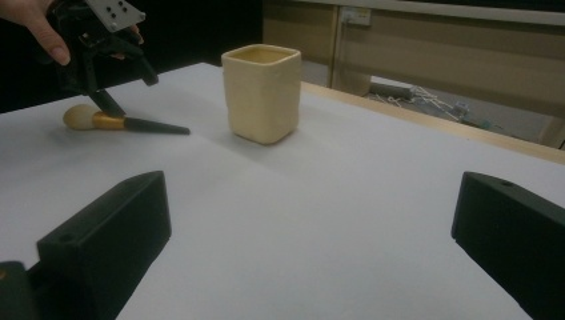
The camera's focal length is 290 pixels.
far object the cup located at (263, 91) vs the brush located at (121, 120):
brush
distance the brush located at (121, 120) to the cup located at (263, 91) (mm):
217
the cup located at (263, 91) grasp width (mm):
94
the cup located at (263, 91) measured length (mm):
137
